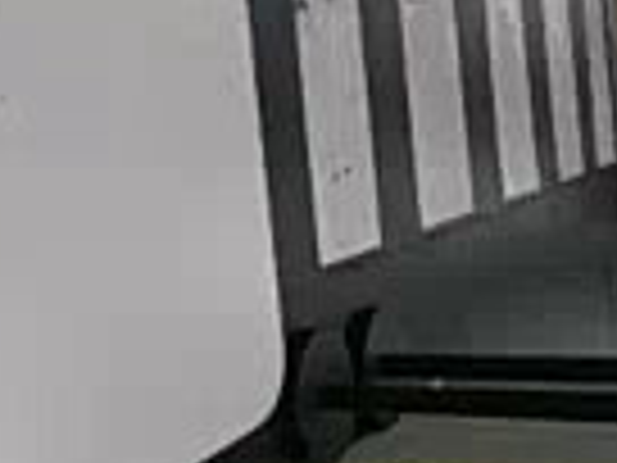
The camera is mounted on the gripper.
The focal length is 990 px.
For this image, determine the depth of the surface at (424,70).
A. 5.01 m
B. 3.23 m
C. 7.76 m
B
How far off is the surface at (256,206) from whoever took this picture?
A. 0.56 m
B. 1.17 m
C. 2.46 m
A
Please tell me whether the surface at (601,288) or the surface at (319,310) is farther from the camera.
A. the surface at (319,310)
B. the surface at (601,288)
B
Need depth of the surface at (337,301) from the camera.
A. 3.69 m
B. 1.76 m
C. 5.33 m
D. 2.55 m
D
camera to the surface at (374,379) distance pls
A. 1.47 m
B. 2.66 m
B
